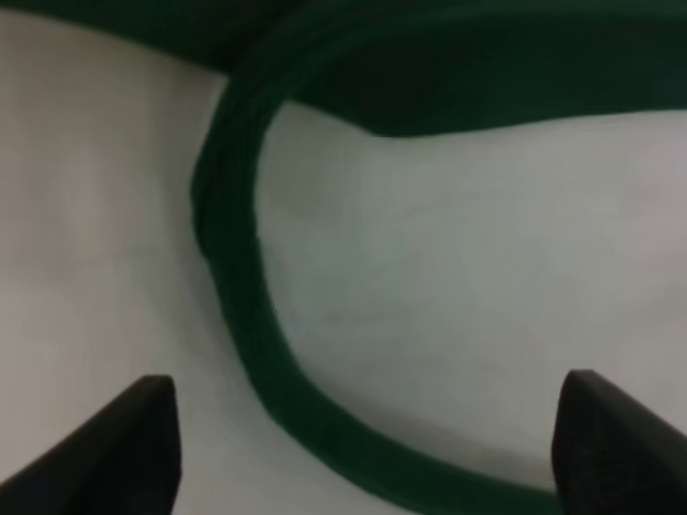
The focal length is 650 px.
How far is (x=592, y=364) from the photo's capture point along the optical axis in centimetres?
19.4

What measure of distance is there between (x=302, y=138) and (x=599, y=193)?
8.3 centimetres

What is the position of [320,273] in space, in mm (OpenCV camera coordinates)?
(-8, 3, 178)

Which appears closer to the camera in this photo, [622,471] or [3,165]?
[622,471]

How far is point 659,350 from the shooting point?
19.5 cm

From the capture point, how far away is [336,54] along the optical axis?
158 mm

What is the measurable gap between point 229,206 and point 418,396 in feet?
0.256

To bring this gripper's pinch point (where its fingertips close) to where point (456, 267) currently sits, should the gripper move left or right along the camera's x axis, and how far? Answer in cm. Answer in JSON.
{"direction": "right", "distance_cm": 2.6}

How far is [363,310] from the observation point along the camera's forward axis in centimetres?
18.2

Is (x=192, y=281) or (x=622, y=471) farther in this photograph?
(x=192, y=281)

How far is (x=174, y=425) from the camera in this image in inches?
4.78

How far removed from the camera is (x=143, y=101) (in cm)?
16.4

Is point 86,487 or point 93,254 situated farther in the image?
point 93,254

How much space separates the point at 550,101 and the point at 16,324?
0.499ft

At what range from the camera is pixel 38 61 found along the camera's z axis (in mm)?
160

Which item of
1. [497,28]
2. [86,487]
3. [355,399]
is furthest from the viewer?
[355,399]

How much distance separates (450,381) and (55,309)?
0.366 ft

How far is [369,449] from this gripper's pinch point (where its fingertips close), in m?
0.072

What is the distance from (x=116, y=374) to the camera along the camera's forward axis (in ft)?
0.592

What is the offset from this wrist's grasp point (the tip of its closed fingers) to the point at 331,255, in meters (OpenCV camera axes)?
(-0.008, -0.032, 0.053)

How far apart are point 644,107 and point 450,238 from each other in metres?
0.061

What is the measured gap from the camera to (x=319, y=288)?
179 mm

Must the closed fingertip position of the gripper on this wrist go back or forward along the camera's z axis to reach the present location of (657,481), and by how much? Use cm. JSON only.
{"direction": "back", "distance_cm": 3.5}

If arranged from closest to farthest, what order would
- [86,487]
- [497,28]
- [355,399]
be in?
[86,487] → [497,28] → [355,399]

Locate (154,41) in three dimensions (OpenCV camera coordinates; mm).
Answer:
(-46, -52, 156)

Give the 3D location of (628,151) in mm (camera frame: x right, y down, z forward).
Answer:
(75, -30, 177)
